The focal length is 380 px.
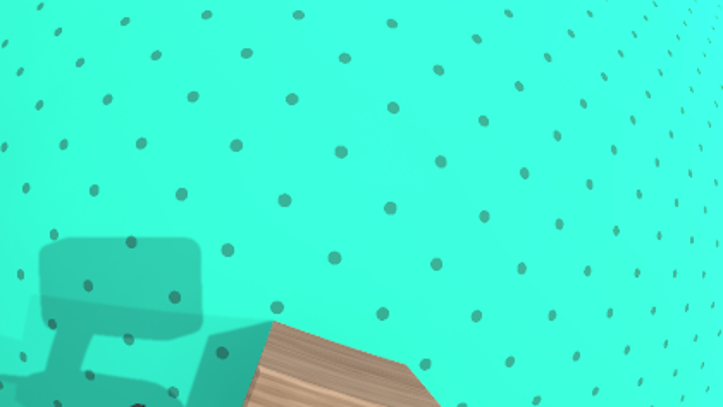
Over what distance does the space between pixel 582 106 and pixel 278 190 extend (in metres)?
0.138

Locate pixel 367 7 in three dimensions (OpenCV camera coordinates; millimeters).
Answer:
(5, -78, 138)

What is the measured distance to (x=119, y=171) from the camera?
0.117 m

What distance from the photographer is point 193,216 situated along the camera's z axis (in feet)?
0.394

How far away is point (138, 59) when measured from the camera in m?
0.122

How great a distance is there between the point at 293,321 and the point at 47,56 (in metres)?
0.155

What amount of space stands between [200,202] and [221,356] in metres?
0.054

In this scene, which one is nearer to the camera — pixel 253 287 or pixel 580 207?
pixel 253 287

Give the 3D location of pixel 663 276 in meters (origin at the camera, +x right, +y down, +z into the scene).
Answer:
(0.159, 0.032, 0.151)

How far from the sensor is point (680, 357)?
151 millimetres

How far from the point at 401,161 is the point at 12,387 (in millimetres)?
190

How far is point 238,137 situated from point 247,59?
31 mm

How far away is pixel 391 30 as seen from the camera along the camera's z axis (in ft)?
0.454

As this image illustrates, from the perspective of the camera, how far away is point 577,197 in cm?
14.5

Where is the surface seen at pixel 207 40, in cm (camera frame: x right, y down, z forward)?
(-5.6, -6.4, 12.7)

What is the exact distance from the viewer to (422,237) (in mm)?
132

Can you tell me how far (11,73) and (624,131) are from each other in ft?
0.947

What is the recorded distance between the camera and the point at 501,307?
13.4cm

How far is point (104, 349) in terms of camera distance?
0.109 m
